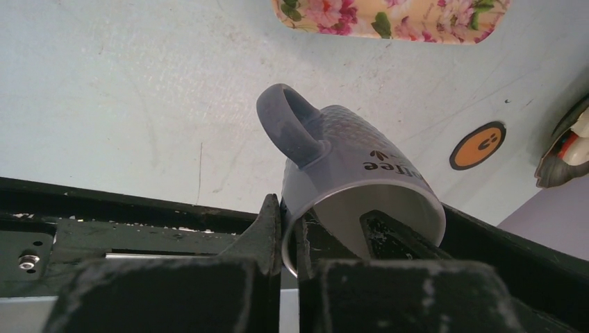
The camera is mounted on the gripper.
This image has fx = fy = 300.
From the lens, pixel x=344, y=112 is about 6.5 inches away.
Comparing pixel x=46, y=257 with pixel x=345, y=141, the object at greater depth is pixel x=46, y=257.
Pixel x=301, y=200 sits 4.4 inches from the camera.
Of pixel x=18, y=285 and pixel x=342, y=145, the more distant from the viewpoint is pixel x=18, y=285.
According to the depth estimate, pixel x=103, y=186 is 9.8 inches from the camera.
